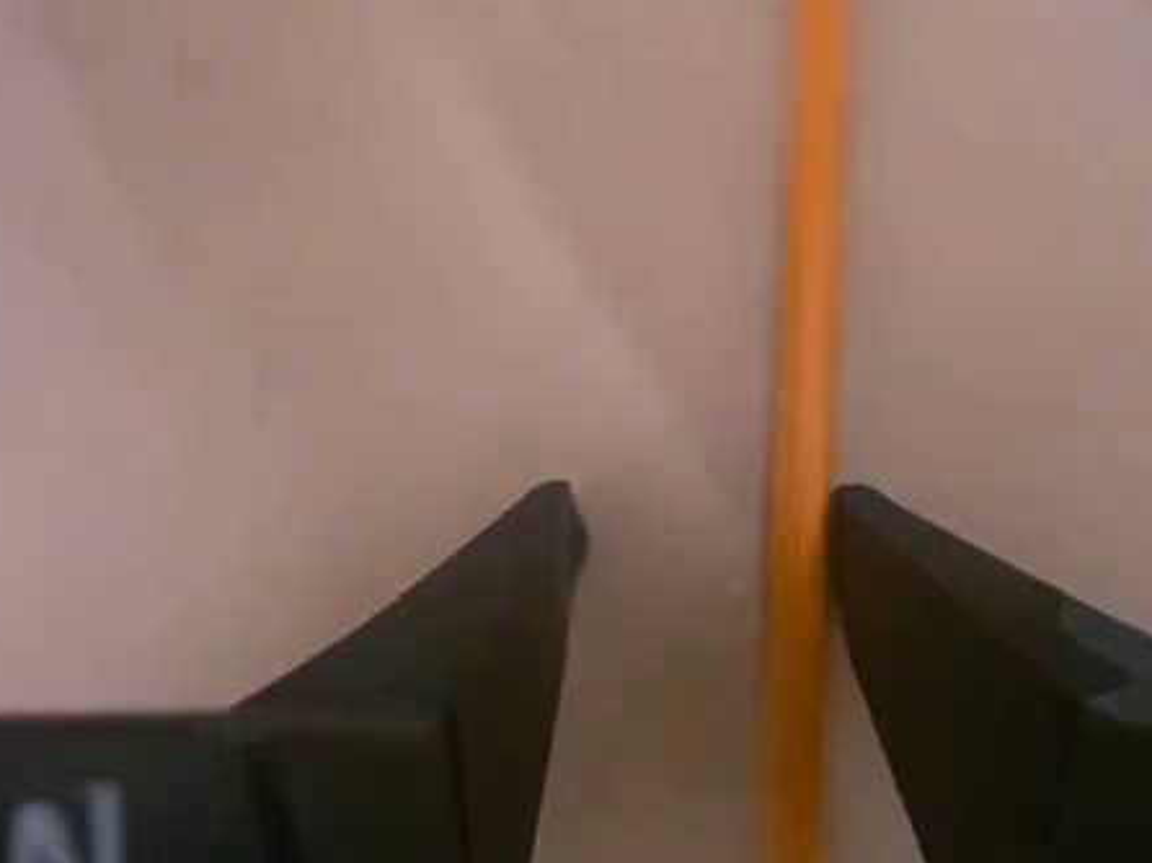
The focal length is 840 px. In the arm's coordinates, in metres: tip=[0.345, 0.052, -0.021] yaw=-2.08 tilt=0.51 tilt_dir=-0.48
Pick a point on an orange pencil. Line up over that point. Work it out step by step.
Orange pencil: at (802, 476)
Where the gripper would land: (706, 541)
Offset right in the picture ≈ 0.011 m
Offset up in the picture ≈ 0.009 m
Picture right, in the arm's axes = (cos(yaw), sin(yaw)) = (cos(-2.08), sin(-2.08)) = (-0.487, -0.873)
Picture up, in the arm's axes = (-sin(yaw), cos(yaw)) = (0.873, -0.487)
Move = offset right · picture right + offset up · picture up = 0.011 · (-0.487, -0.873) + 0.009 · (0.873, -0.487) = (0.002, -0.014) m
Goal = tip + move = (0.345, 0.052) + (0.002, -0.014) = (0.347, 0.038) m
Distance to move = √(0.002² + (-0.014)²) = 0.014 m
Lined up before the move (within 0.02 m)? 0.014 < 0.02, so yes
